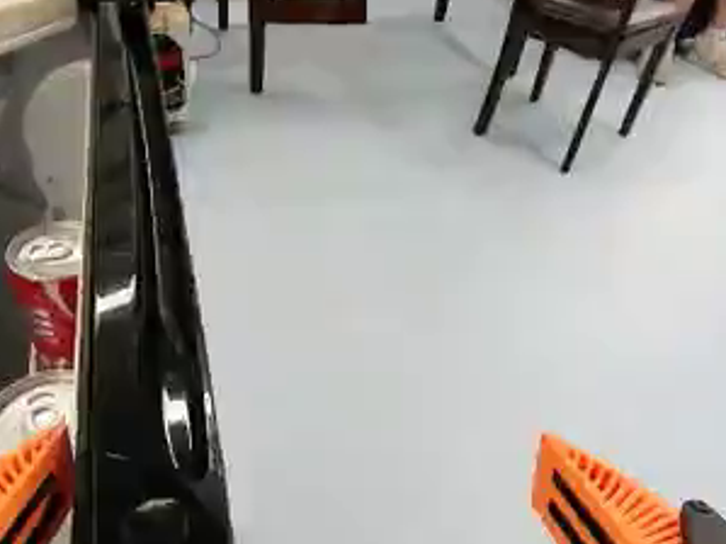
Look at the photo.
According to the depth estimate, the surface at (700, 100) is 2.64 meters from the camera.
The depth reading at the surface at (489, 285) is 1.50 meters.
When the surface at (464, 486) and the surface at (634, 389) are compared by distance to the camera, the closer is the surface at (464, 486).
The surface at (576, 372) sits 1.30 meters from the camera.
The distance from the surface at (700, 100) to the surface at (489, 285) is 1.75 meters.
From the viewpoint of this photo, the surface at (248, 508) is 0.95 meters away.
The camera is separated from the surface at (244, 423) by 1.08 meters.
